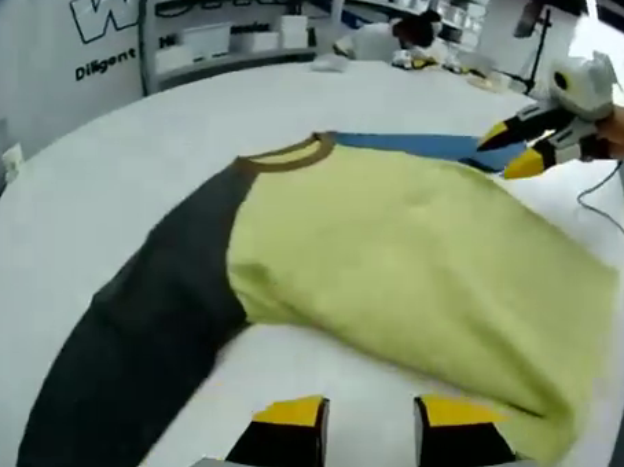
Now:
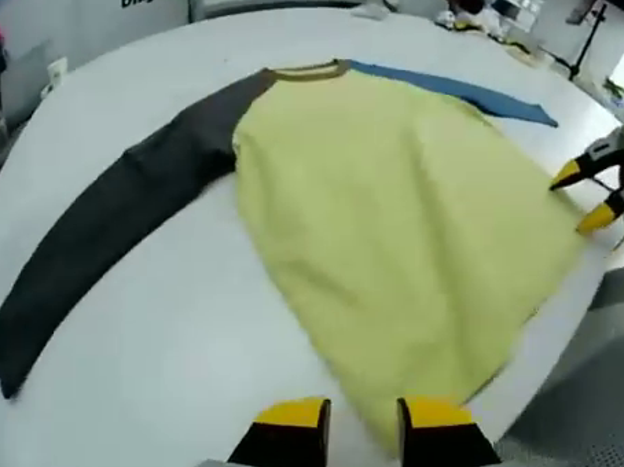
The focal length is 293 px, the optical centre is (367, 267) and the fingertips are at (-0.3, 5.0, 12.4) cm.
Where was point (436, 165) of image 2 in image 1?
[456, 245]
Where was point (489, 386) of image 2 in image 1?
[568, 459]
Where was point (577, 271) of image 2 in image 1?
[613, 322]
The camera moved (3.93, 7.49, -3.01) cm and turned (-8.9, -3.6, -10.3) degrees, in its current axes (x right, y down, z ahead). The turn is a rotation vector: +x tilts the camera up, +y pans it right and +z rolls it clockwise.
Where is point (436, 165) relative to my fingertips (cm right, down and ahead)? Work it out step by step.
In image 1: (456, 245)
Lens distortion: too large to triangulate
Depth ≈ 26.7 cm
Right of the camera ≈ 6.7 cm
Down from the camera ≈ -9.9 cm
From the fingertips = (right, down, depth) - fingertips = (6.7, -9.9, 26.7) - (-0.3, 5.0, 12.4) = (7.0, -14.9, 14.3) cm
Between the fingers? no
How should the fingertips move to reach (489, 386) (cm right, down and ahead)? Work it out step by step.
In image 1: (568, 459)
Lens distortion: too large to triangulate
Depth ≈ 16.3 cm
Right of the camera ≈ 7.8 cm
Down from the camera ≈ 7.6 cm
From the fingertips = (right, down, depth) - fingertips = (7.8, 7.6, 16.3) - (-0.3, 5.0, 12.4) = (8.1, 2.6, 3.9) cm
Between the fingers? no
